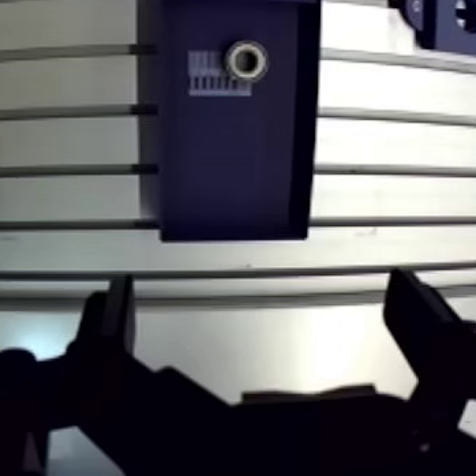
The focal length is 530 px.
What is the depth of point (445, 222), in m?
0.470
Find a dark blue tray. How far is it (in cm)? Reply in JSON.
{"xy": [229, 168], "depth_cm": 43.5}
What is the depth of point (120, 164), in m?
0.438
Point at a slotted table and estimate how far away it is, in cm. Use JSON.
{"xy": [4, 127], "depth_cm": 42.3}
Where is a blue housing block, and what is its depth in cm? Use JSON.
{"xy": [463, 14], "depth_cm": 38.9}
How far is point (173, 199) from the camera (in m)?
0.444
